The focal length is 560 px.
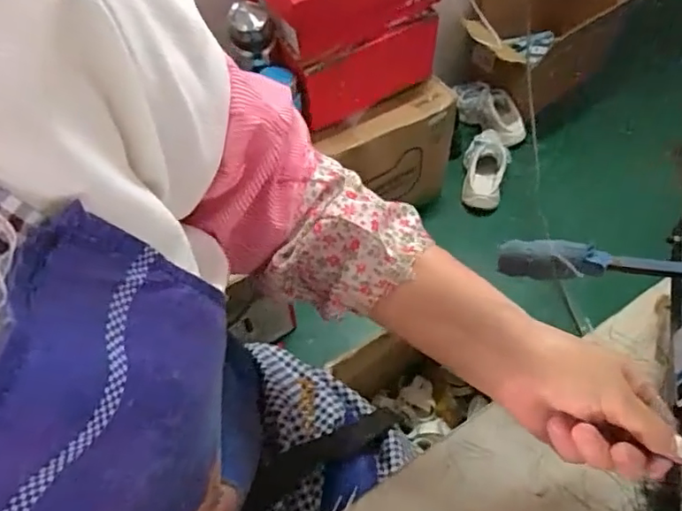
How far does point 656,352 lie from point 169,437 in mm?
377

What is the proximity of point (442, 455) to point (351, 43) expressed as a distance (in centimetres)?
85.9

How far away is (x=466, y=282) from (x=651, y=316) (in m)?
0.214

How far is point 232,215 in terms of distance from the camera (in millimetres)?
339

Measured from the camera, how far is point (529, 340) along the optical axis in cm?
31.9

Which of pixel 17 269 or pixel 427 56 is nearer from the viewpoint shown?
pixel 17 269

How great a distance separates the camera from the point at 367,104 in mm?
1162

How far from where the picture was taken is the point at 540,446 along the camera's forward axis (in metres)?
0.399

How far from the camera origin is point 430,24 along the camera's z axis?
1.078 metres

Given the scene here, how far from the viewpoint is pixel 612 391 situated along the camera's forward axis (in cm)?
30.0

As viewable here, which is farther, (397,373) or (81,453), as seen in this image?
(397,373)

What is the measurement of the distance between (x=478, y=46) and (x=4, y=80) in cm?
138.8

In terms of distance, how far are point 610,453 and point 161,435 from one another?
9.53 inches

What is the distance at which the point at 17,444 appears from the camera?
0.180m

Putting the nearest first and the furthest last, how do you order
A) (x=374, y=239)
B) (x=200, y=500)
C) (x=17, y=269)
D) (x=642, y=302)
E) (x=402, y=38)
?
(x=17, y=269) → (x=200, y=500) → (x=374, y=239) → (x=642, y=302) → (x=402, y=38)

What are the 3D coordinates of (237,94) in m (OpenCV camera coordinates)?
(-0.051, -0.082, 0.307)

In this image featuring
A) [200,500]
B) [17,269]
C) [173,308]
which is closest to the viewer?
[17,269]

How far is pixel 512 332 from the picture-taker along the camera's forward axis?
32.3cm

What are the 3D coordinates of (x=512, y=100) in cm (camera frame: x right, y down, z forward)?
(44.9, -39.9, 144.5)

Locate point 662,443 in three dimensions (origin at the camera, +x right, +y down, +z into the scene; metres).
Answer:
(0.188, 0.110, 0.303)

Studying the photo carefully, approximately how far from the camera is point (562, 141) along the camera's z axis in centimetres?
143.3

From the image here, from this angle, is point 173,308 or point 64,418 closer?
point 64,418

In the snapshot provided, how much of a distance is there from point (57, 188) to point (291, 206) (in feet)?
0.622
